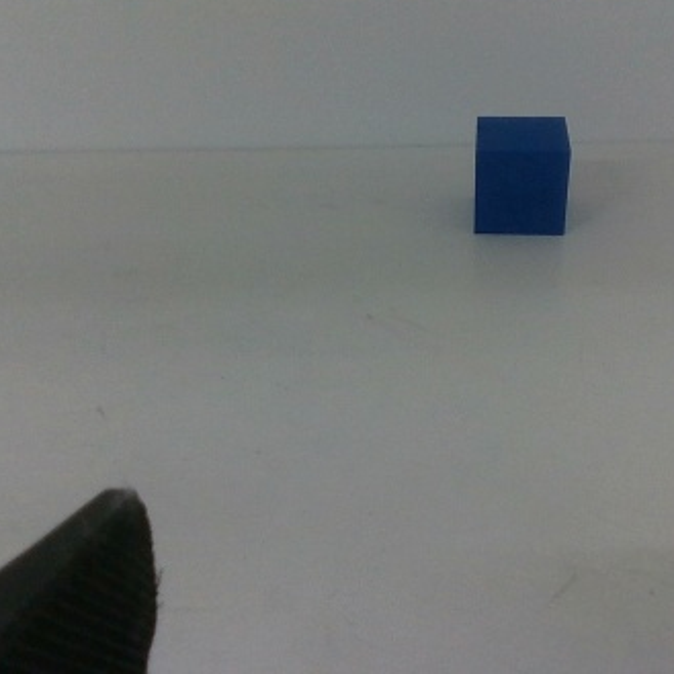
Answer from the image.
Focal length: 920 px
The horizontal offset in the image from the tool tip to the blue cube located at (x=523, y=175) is 2.7 in to the right.
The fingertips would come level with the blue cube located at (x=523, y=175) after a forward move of 15.4 in.
